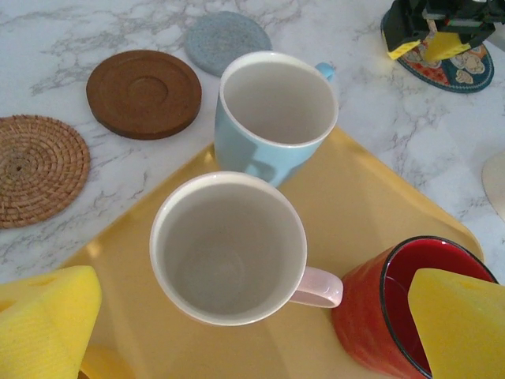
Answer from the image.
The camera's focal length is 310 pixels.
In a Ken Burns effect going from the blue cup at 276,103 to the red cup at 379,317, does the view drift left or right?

Right

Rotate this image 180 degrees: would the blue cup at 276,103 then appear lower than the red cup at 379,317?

Yes

